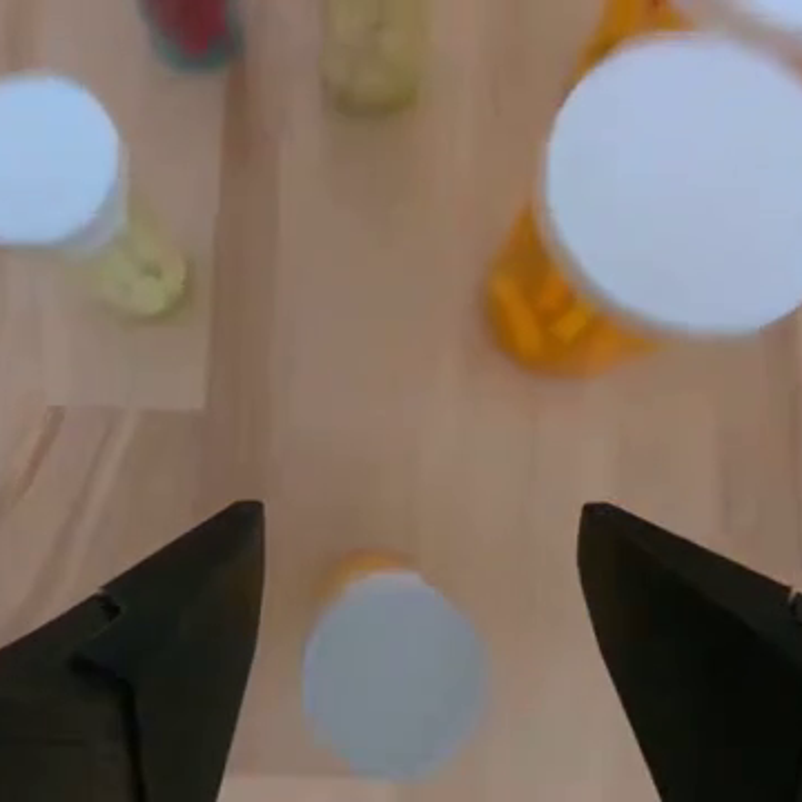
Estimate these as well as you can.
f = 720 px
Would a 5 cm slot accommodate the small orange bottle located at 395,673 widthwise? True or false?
true
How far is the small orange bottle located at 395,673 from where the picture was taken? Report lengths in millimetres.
102 mm
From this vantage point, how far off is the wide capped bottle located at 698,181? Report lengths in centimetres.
10.4 cm
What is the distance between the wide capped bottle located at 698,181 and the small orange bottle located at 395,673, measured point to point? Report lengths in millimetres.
83 mm
